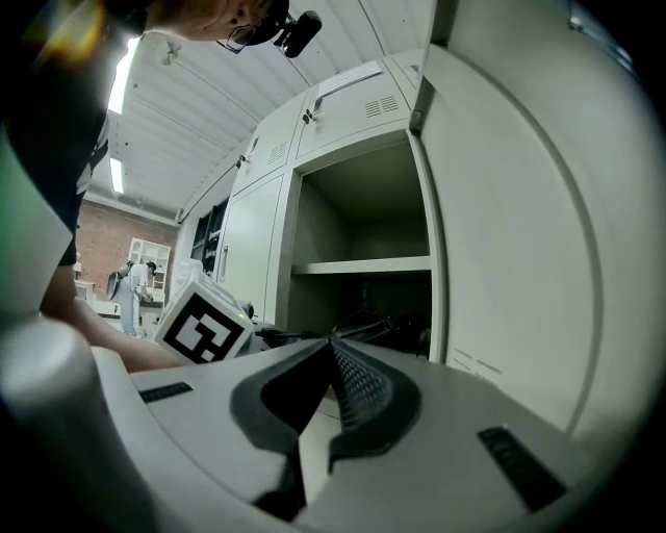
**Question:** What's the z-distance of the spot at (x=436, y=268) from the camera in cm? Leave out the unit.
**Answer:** 14.9

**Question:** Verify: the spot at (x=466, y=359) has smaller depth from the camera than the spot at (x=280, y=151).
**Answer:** Yes

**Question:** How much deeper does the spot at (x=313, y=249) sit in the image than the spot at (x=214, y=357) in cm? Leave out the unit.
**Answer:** 31.4

